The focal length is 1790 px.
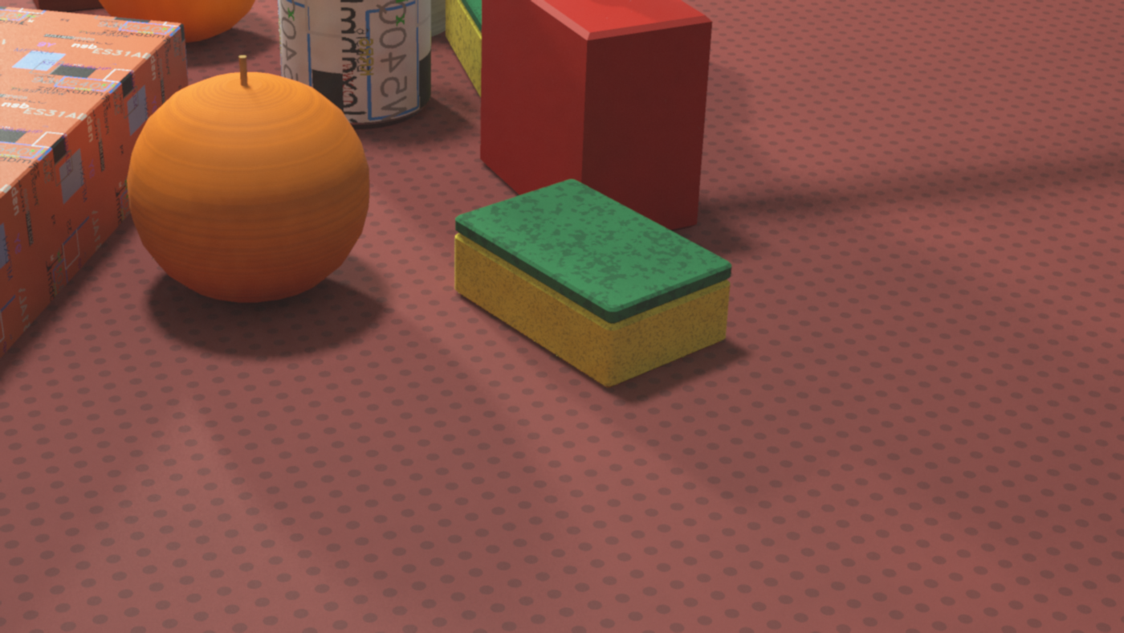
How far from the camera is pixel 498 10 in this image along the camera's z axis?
0.70m

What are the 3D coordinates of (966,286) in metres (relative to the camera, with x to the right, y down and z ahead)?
(0.151, -0.011, 0.667)

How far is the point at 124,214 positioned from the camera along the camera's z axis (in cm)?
69.1

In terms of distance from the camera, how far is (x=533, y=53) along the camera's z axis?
2.235 ft

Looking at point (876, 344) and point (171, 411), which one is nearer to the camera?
point (171, 411)

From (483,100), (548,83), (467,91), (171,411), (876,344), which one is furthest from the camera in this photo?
(467,91)

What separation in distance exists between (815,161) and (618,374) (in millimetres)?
209

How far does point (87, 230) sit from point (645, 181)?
20.8 centimetres

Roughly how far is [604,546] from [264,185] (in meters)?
0.17

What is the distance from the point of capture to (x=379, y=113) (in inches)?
30.35

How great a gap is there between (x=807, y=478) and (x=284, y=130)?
208 mm

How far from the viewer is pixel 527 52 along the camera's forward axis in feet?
2.25

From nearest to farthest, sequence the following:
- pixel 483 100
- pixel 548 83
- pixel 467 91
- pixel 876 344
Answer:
pixel 876 344, pixel 548 83, pixel 483 100, pixel 467 91

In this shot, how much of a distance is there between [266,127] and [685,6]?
169 millimetres

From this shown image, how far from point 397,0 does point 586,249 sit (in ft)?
0.63

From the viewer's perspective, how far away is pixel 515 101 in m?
0.70

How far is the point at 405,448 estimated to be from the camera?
560mm

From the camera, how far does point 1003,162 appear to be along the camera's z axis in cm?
76.7

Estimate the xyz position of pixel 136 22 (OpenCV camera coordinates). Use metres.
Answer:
(-0.174, -0.120, 0.730)

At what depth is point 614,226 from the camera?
2.072 feet

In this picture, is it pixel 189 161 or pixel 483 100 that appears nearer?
pixel 189 161

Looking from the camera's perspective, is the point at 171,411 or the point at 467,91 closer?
the point at 171,411

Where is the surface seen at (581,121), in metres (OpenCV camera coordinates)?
(0.007, -0.071, 0.656)
